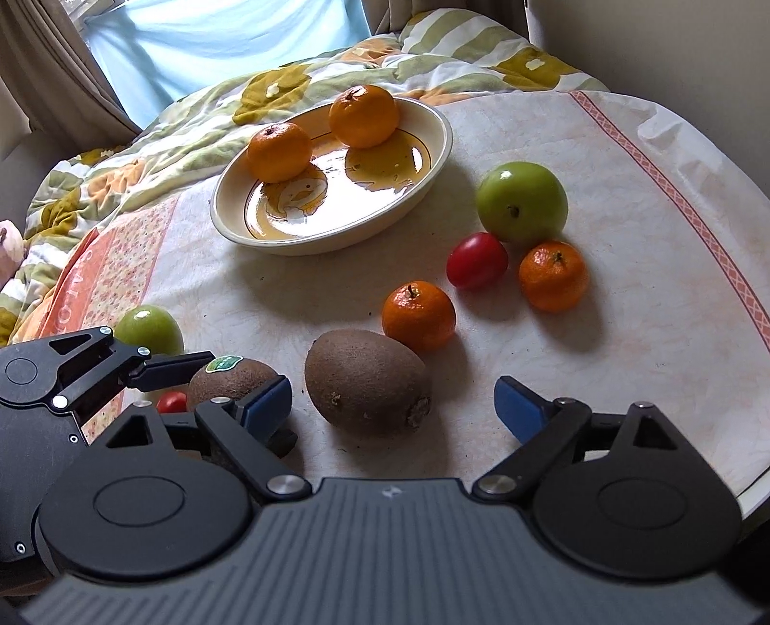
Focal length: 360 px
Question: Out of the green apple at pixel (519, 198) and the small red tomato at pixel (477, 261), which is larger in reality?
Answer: green apple

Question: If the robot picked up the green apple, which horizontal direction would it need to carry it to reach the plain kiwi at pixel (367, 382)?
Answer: left

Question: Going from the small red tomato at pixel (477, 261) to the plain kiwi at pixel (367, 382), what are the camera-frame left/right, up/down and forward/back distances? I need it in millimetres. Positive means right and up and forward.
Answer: -57, -55, -42

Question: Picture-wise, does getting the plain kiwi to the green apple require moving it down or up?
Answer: up

